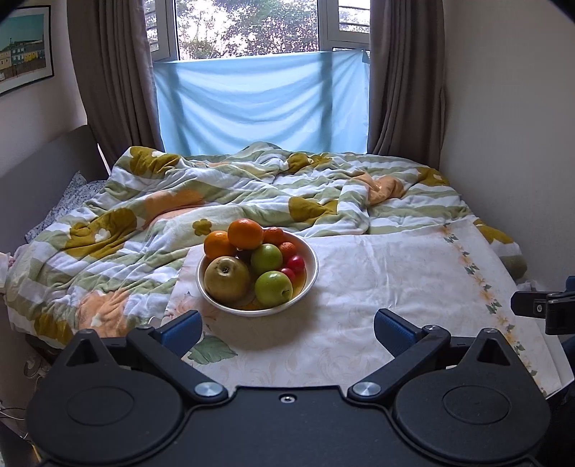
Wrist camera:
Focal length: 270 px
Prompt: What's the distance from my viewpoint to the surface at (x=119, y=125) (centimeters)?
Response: 120.4 centimeters

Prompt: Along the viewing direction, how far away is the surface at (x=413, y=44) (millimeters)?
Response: 1002 millimeters

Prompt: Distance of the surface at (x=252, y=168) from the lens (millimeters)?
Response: 1143 millimeters

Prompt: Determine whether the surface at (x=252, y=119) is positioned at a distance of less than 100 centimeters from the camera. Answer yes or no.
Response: no

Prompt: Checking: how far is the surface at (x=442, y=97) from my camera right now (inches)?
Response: 43.6 inches

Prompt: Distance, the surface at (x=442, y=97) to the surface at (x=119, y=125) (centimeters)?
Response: 182.9 centimeters

